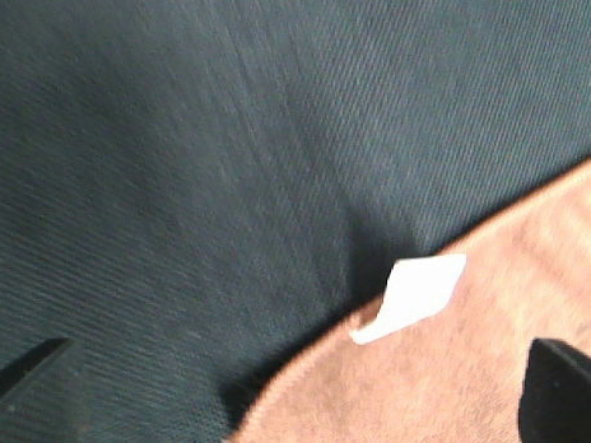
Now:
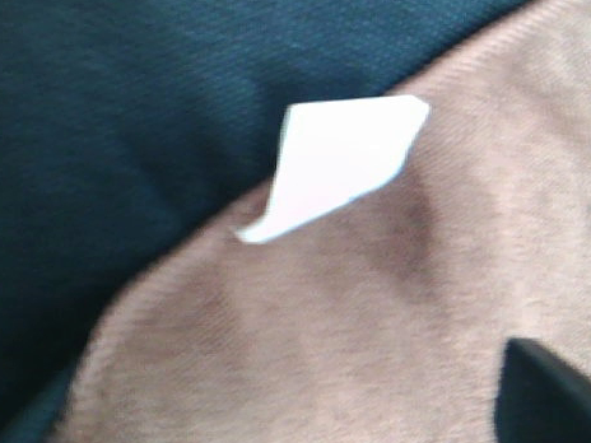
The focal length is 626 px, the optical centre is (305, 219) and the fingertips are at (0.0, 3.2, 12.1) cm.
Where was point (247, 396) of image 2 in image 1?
out of view
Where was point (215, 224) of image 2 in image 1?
[339, 327]
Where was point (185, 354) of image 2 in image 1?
[314, 411]
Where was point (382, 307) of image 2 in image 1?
[442, 394]
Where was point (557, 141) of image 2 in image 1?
[549, 285]
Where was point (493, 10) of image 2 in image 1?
[502, 201]
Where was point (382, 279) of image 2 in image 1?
[441, 375]
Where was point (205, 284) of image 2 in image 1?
[329, 367]
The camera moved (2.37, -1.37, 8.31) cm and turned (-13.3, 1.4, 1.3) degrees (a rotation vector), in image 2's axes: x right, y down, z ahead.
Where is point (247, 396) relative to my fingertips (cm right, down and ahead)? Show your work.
Match in image 1: out of view, so can't triangulate
Estimated depth ~ 13.5 cm
Right of the camera = (x - centre x) * depth / focal length = (247 - 305) * 13.5 / 626 = -1.3 cm
Down from the camera = (y - centre y) * depth / focal length = (396 - 219) * 13.5 / 626 = 3.8 cm
Offset = (right, down, depth) - fingertips = (-1.3, 3.8, 13.5) - (0.0, 3.2, 12.1) = (-1.3, 0.6, 1.4) cm
Between the fingers? maybe
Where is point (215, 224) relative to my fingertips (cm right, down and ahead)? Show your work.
Match in image 1: (339, 327)
Lens distortion: small
Without the rotation = (339, 327) rotated by (13.3, -1.4, -1.3) degrees = (324, 180)
Shift in x = 324 - 215 = 109 px
Pixels from centre = 324 - 305 = 19 px
Depth = (focal length * move right - pixels from centre * move ahead) / shift = (626 * 2.37 - 19 * 8.31) / 109 = (1483.62 - 157.89) / 109 = 1325.73 / 109 = 12.2 cm
Right of the camera = (x - centre x) * depth / focal length = (215 - 305) * 12.2 / 626 = -1.8 cm
Down from the camera = (y - centre y) * depth / focal length = (224 - 219) * 12.2 / 626 = 0.1 cm
Offset = (right, down, depth) - fingertips = (-1.8, 0.1, 12.2) - (0.0, 3.2, 12.1) = (-1.8, -3.1, 0.1) cm
Between the fingers? no
